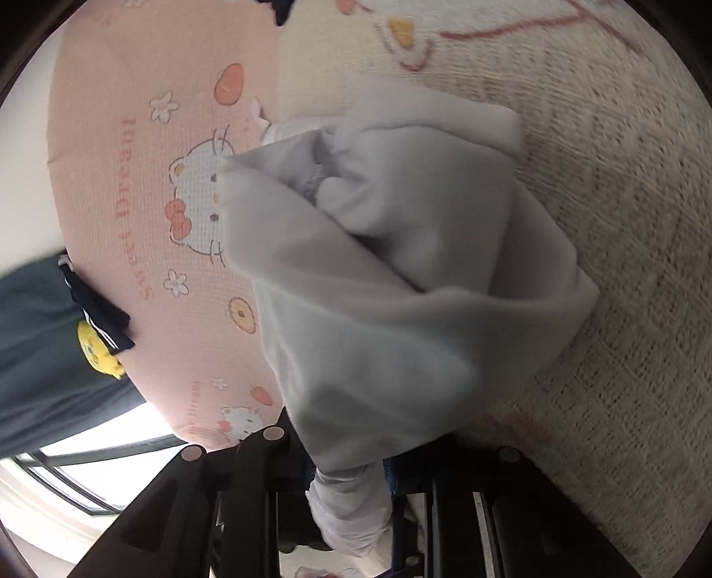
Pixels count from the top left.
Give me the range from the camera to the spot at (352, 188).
6.2 cm
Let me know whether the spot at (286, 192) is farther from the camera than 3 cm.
yep
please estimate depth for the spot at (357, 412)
6.3 cm
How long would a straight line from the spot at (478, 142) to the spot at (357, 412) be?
6.7 cm
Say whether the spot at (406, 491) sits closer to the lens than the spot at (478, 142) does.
nope
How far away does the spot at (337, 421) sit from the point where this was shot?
6.5 cm
